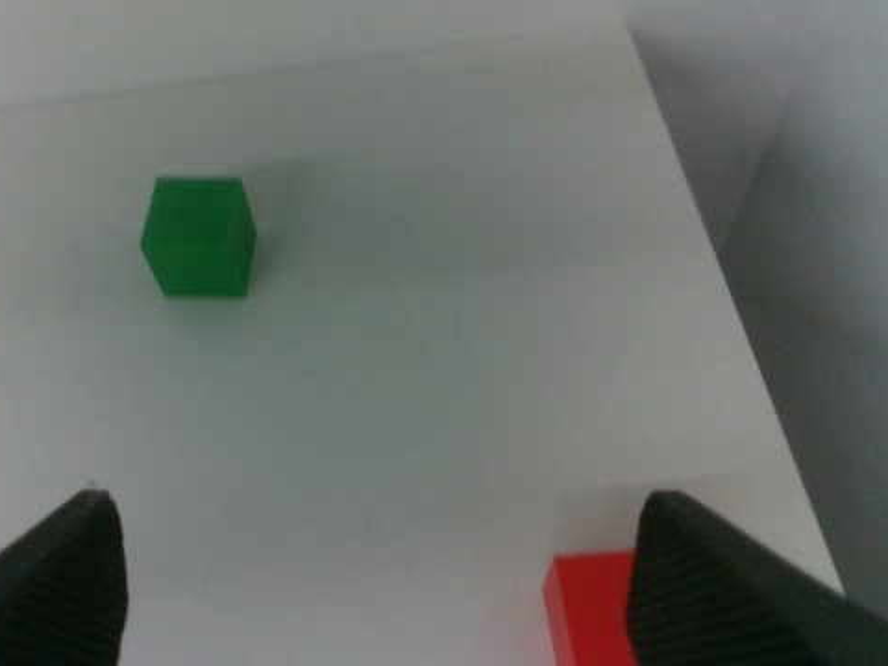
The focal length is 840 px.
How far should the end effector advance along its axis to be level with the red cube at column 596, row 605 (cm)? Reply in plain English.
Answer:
Still 17.5 cm.
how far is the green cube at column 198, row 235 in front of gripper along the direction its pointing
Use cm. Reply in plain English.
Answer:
It's 35.4 cm.
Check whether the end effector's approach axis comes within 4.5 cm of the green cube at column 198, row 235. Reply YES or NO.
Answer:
NO
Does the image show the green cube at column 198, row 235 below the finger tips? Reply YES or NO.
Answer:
NO.
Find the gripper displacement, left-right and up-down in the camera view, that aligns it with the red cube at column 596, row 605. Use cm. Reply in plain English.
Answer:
Needs 9.8 cm to the right and 14.7 cm down to point at the red cube at column 596, row 605.
